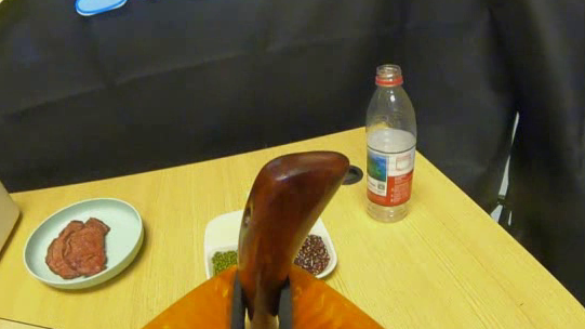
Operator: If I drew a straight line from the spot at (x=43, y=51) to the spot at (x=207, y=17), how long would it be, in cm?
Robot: 36.6cm
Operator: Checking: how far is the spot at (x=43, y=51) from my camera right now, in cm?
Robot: 56.0cm
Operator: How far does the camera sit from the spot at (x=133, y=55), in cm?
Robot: 62.4cm
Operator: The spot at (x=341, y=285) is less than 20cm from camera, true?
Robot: no
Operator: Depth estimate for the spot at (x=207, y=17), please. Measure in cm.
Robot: 62.4cm
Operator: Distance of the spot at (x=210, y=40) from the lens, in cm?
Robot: 64.9cm
